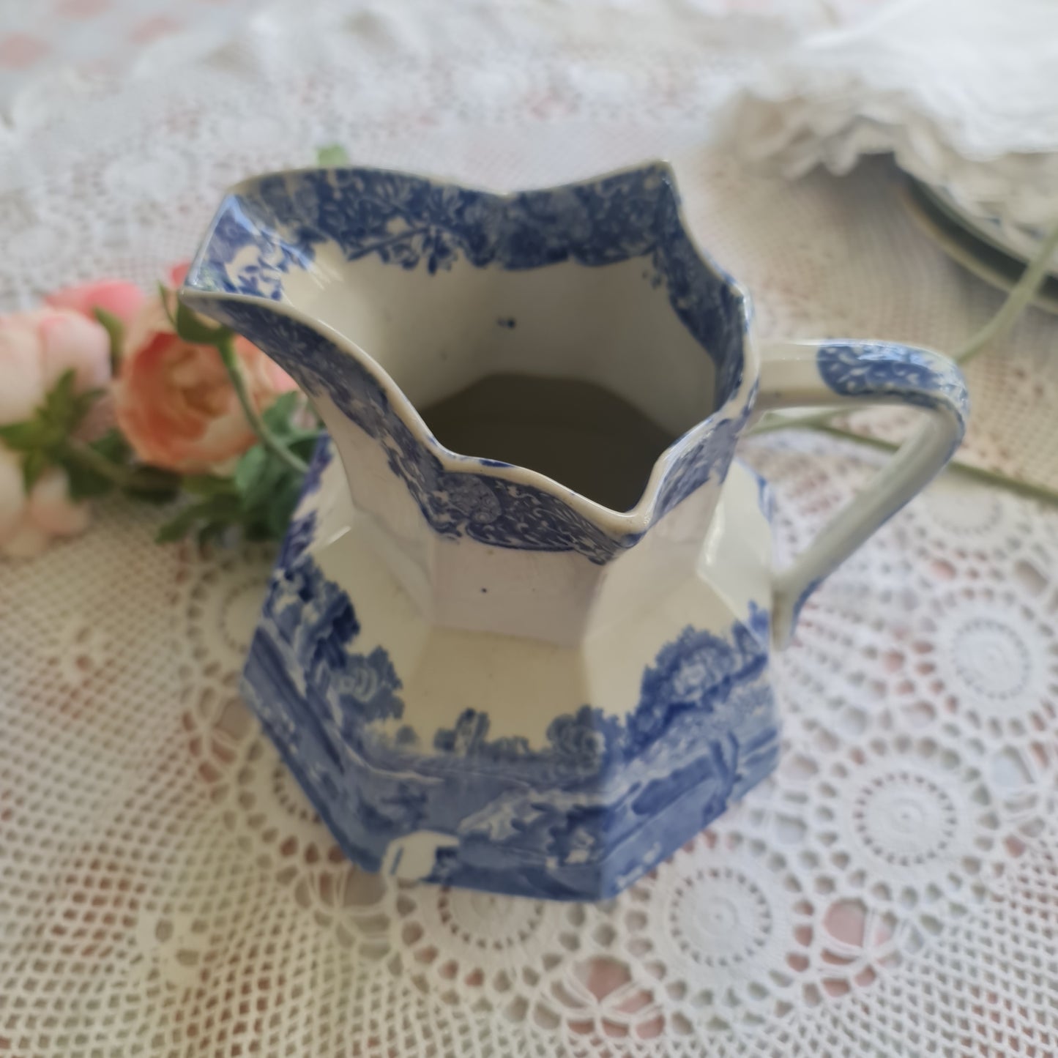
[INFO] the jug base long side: 124 millimetres
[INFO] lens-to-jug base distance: 303 millimetres
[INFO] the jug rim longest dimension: 108 millimetres
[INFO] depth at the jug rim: 249 millimetres
